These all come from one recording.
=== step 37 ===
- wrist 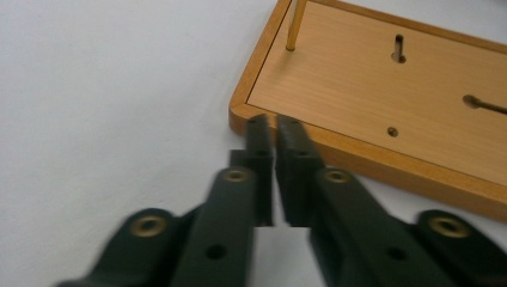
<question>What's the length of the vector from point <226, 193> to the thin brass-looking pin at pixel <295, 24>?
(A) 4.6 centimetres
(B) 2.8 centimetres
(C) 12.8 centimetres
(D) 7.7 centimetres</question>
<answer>C</answer>
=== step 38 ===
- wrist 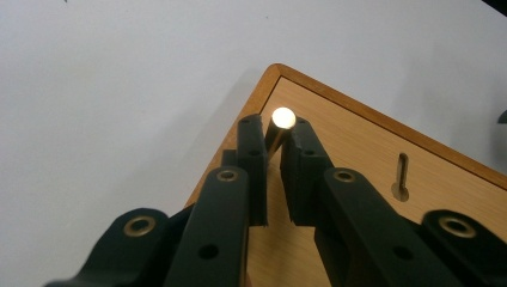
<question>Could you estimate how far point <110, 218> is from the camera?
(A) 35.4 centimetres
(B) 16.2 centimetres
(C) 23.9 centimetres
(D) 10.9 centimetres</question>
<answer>D</answer>
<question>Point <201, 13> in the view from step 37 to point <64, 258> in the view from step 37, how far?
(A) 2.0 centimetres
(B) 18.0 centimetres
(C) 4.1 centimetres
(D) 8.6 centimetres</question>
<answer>B</answer>
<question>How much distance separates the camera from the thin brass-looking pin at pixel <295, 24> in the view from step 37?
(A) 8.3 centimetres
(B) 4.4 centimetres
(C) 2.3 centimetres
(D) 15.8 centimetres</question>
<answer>D</answer>
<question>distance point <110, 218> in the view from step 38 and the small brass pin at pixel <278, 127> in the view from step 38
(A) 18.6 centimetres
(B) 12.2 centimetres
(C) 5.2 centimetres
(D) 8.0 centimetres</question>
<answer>D</answer>
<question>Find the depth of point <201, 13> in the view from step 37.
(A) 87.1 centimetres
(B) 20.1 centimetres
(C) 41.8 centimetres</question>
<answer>B</answer>
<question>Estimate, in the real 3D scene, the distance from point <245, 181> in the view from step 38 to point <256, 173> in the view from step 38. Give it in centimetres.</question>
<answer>1.0 centimetres</answer>
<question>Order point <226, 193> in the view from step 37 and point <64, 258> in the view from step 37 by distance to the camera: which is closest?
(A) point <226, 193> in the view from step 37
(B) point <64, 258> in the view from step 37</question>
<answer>A</answer>
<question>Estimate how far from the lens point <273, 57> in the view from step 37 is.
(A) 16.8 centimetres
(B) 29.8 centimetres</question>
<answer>A</answer>
